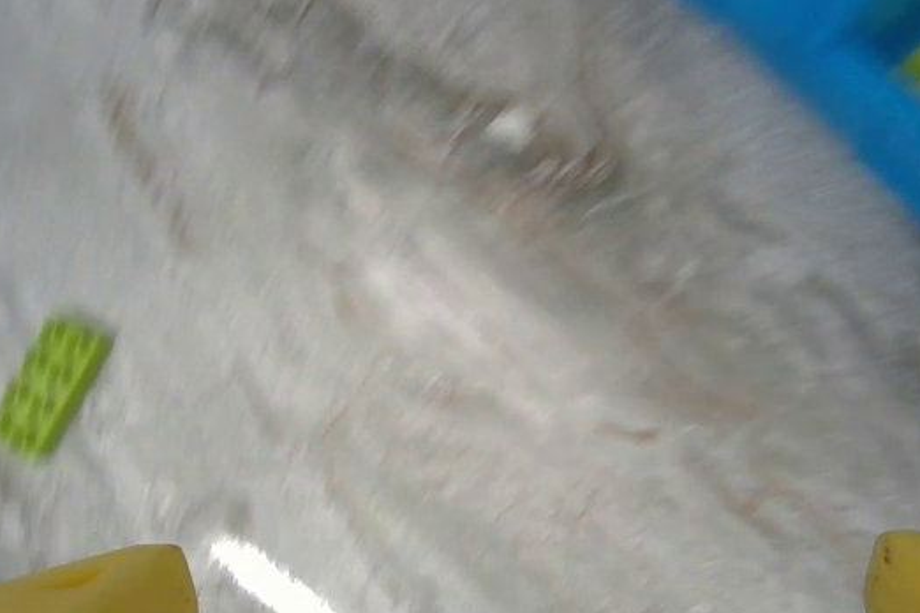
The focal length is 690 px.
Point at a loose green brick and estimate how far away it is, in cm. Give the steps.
Pixel: (48, 386)
Edge pixels: (13, 449), (89, 318)
Size in pixels = √((89 − 13)² + (449 − 318)²) = 151 px
Real size ≈ 6.8 cm
Depth = focal length × real size / size in pixels = 690 × 6.8 / 151 = 31.1 cm
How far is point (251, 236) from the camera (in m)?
0.329
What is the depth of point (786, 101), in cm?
29.9
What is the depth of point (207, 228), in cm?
33.5
